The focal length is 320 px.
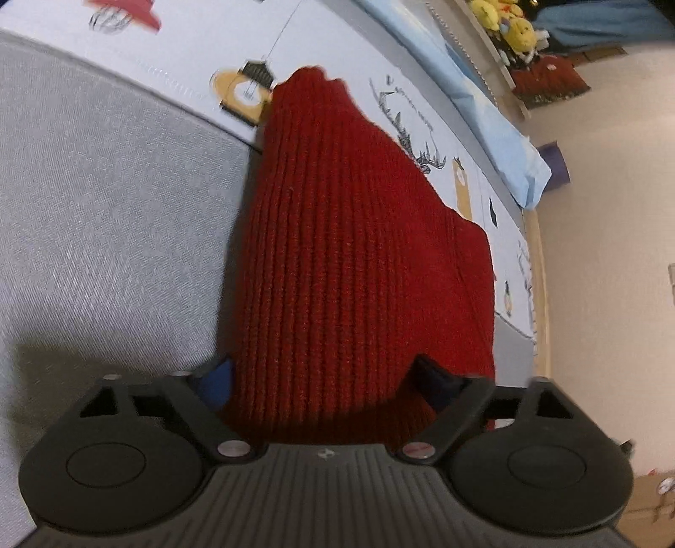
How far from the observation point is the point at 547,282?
114.1cm

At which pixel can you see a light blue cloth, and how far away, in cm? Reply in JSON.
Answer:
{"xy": [506, 139], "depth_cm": 75.2}

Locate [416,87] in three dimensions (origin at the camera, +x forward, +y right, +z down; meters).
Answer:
(0.460, 0.154, -0.340)

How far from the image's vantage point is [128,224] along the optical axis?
0.147 meters

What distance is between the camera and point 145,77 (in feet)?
0.501

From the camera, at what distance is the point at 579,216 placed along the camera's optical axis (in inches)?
42.34

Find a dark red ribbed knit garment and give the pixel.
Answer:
(359,253)

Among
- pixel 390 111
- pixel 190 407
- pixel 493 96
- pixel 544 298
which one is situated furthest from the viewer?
pixel 493 96

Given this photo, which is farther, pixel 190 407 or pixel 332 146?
pixel 332 146

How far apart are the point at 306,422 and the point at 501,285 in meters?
0.593

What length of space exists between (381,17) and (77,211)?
58.8 centimetres

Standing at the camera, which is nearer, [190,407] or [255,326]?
[190,407]

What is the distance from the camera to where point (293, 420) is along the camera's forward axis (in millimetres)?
124

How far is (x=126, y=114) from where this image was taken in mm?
145

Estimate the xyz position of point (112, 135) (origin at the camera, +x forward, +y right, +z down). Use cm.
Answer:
(13.9, -12.8, -8.6)

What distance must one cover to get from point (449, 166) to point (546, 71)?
4.093 ft

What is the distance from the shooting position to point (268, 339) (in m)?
0.135

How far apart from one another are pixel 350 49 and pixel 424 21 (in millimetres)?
441

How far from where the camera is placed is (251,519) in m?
0.041
